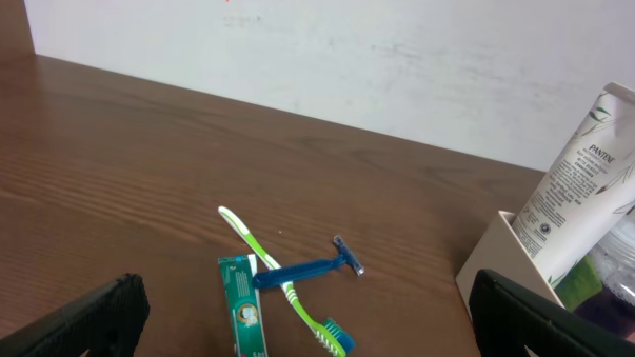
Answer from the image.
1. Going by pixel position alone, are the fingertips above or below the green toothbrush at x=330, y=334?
Above
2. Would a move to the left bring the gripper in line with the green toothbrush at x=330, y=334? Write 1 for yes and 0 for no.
0
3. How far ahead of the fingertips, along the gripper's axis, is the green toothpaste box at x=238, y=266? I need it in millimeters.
155 millimeters
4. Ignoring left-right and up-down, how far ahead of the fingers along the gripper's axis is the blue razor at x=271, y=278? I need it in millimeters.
145 millimeters
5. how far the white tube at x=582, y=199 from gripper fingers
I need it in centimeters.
24.9 centimeters
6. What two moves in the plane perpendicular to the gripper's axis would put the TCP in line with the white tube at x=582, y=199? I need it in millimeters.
Right by 201 millimeters; down by 54 millimeters
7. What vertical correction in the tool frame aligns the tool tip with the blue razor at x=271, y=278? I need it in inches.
Down by 5.3 inches
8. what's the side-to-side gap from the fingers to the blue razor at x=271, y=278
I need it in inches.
Left by 1.0 inches
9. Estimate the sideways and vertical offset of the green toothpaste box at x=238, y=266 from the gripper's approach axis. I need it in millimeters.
Left by 53 millimeters; down by 132 millimeters
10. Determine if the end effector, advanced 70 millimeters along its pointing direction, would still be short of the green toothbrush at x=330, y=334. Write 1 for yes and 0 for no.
1
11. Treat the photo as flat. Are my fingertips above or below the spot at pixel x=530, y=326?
Above
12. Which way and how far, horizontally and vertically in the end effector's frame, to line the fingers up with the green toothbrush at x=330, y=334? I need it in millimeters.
Right by 23 millimeters; down by 154 millimeters
